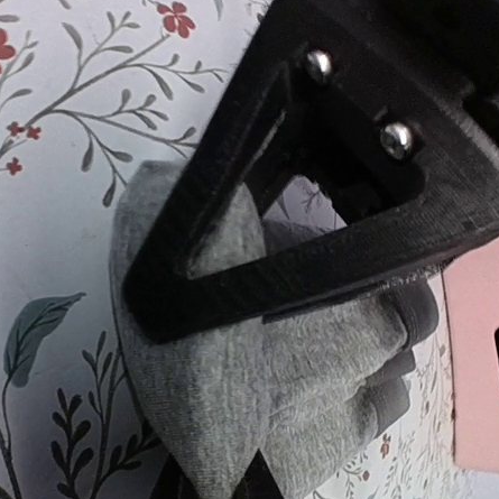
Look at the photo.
Operator: Is the grey cloth @ 296,388 on the gripper's right or left side? Tell me briefly.
Robot: It's right for the grey cloth @ 296,388.
Operator: Going 1.6 centimeters along the direction the fingers point: short of the grey cloth @ 296,388 still?
Robot: yes
